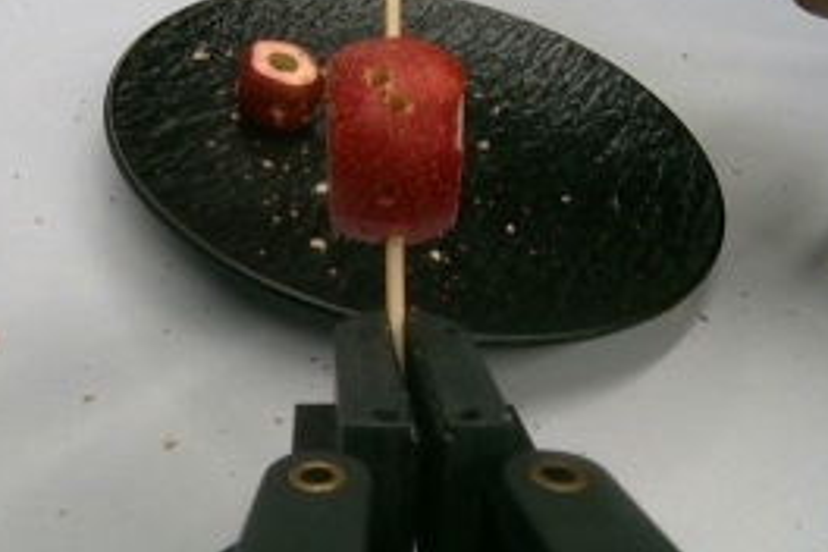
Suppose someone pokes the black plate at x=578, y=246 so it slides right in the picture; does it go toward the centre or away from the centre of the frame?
away from the centre
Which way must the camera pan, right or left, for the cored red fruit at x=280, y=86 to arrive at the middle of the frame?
left
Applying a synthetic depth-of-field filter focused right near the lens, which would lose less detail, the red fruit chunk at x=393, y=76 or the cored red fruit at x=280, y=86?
the red fruit chunk
